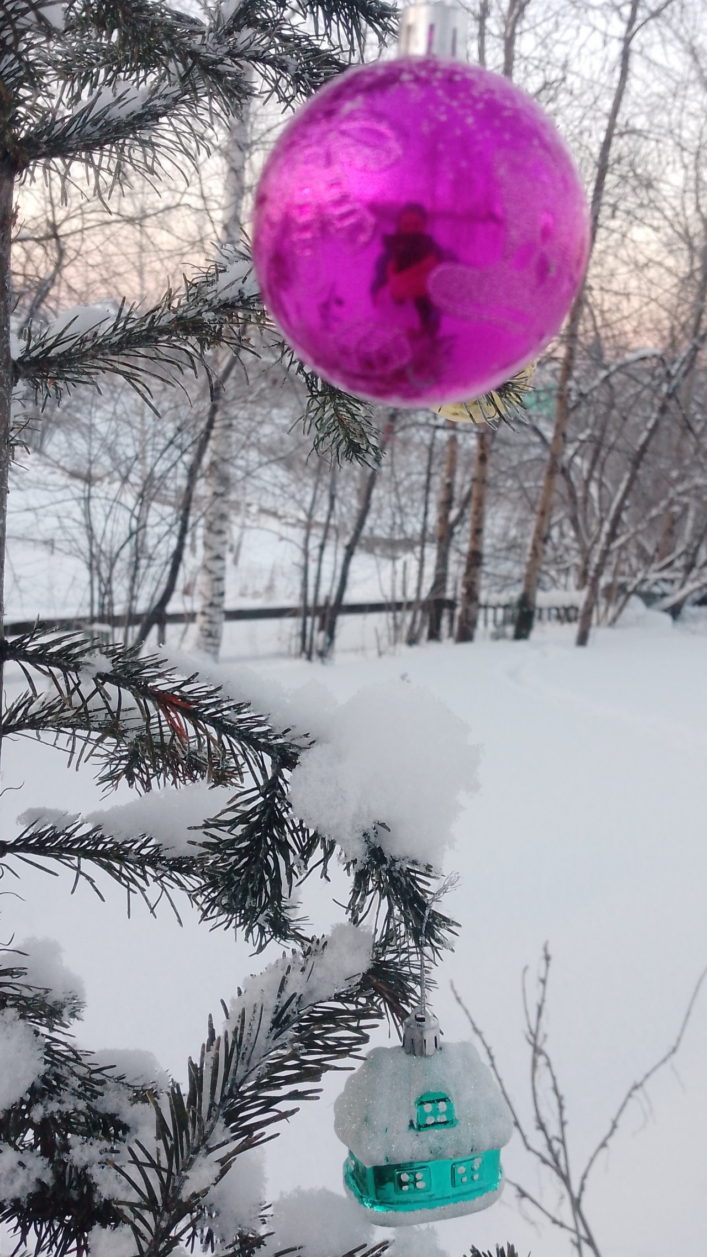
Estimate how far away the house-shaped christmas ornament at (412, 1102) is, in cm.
25.6
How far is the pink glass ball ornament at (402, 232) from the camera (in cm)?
16.1
